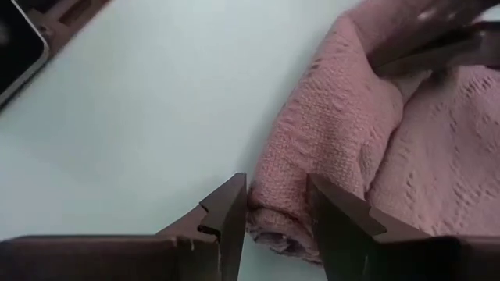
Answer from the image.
whats the distance to the roll at column 328, row 133 from the gripper fingers
Answer: 4.2cm
